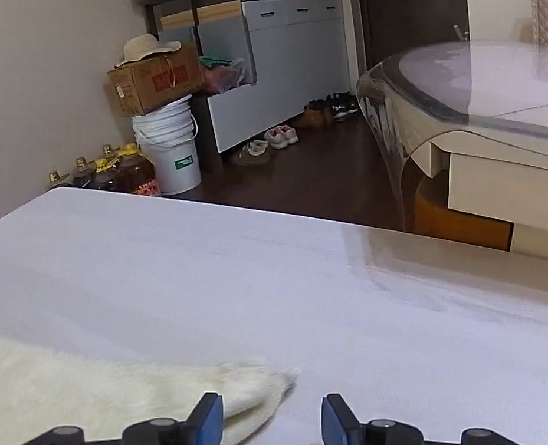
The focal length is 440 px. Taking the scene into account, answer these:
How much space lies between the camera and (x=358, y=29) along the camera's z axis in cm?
315.7

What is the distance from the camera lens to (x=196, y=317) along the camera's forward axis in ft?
0.874

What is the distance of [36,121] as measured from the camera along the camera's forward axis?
1.739 metres

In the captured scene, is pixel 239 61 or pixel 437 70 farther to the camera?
pixel 239 61

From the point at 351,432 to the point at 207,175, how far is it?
2277mm

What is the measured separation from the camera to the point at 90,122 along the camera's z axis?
197.7cm

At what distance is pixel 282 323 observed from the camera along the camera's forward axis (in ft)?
0.815

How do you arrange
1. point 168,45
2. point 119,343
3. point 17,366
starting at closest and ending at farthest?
point 17,366 < point 119,343 < point 168,45

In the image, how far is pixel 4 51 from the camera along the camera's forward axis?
153.8 cm

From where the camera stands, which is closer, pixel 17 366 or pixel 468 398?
pixel 468 398

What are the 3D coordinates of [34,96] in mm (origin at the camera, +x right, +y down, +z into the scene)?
(-1054, -608, 1709)

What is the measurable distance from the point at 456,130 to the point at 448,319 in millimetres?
119

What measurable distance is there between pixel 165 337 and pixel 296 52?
270.7cm

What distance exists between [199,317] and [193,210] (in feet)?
0.563

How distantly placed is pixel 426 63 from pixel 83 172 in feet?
5.529

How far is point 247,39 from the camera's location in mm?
2294

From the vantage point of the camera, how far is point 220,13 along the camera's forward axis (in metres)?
2.293

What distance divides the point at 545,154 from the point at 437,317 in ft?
0.397

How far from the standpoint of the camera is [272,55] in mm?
2499

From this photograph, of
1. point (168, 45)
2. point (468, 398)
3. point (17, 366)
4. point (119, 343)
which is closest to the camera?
point (468, 398)

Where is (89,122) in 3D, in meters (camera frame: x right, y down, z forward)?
(-0.883, -0.516, 1.970)

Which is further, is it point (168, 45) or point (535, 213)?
point (168, 45)

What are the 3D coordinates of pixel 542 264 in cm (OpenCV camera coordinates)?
(18.5, 2.2, 26.2)
